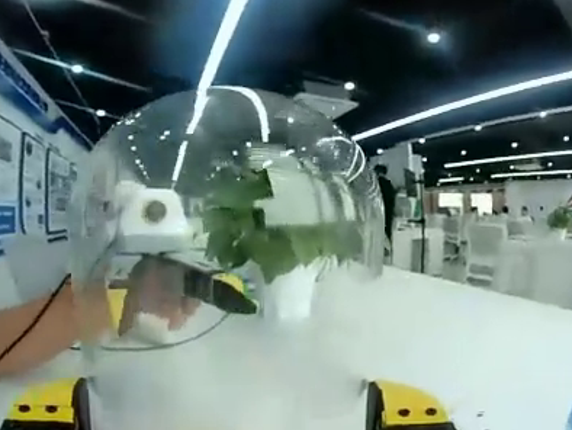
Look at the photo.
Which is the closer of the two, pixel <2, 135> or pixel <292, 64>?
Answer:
pixel <2, 135>
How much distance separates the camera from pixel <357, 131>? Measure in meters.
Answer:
4.95
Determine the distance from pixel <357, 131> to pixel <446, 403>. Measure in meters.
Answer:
5.04
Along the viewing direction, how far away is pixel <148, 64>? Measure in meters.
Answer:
2.99
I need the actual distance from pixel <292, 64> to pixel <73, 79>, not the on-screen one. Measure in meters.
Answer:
2.74
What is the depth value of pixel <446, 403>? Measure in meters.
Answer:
0.29
